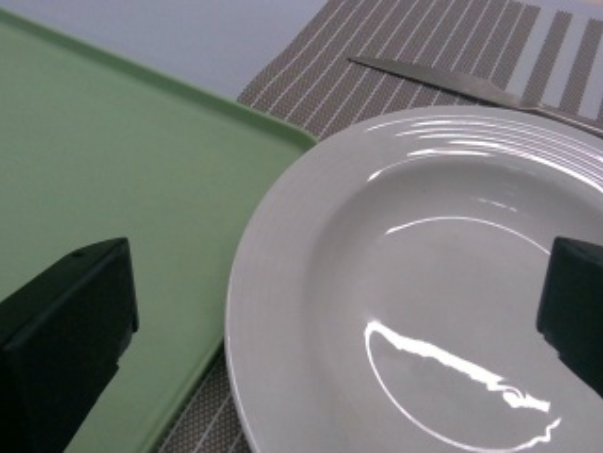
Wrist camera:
> Looking at this photo, is the pale green tray at (40, 170) or the striped placemat at (464, 57) farther from where the picture was taken?
striped placemat
> Looking at this photo, what's the depth of point (46, 293) (cm)? No need to be exact. Digits only.
7
> Are the camera and point (49, 44) separated by more than 10 centimetres? Return a boolean.
True
